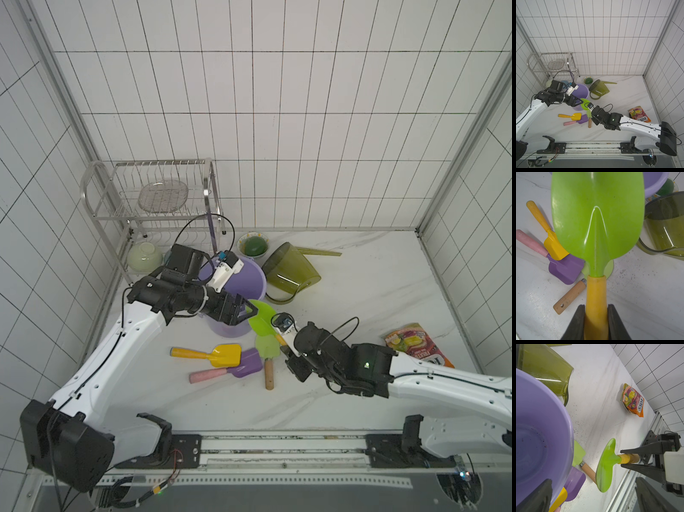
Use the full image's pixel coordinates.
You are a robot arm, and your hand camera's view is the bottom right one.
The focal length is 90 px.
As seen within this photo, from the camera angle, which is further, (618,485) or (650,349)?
(650,349)

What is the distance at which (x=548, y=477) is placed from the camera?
0.18 meters

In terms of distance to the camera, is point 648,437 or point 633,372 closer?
point 648,437

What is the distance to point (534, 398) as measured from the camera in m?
0.15

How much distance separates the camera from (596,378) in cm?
45.9

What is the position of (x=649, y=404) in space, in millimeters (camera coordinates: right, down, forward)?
(346, -158, 711)

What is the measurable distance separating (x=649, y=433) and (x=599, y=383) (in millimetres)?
388

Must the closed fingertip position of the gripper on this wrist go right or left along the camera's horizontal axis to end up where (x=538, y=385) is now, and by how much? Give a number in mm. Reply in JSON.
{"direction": "left", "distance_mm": 83}

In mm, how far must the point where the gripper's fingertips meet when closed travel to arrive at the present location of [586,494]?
270

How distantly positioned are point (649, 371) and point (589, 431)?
52.5 centimetres

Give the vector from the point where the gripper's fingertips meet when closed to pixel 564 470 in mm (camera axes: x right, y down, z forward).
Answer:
(-42, 6, 35)

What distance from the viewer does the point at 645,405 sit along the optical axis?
0.65 meters

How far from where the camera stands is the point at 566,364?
281mm

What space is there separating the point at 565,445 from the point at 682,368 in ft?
2.22

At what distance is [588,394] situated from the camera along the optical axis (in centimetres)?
41.0

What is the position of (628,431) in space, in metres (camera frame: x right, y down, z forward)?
(0.141, 0.019, 0.497)

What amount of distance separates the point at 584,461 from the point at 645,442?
364mm

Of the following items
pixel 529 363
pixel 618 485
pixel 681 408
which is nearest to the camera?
pixel 529 363

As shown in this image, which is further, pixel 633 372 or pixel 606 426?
pixel 633 372

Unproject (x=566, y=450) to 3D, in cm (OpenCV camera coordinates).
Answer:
(-5.4, 3.3, 14.4)

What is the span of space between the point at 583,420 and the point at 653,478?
10.61 inches

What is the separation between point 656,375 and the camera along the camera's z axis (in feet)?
1.96

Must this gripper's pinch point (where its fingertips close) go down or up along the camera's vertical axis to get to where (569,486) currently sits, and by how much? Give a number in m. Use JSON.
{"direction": "down", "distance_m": 0.119}

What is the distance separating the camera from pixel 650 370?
1.962 ft

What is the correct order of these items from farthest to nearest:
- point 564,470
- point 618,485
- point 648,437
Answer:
point 648,437 > point 618,485 > point 564,470

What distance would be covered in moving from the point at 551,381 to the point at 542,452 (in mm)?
190

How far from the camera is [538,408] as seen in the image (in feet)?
0.57
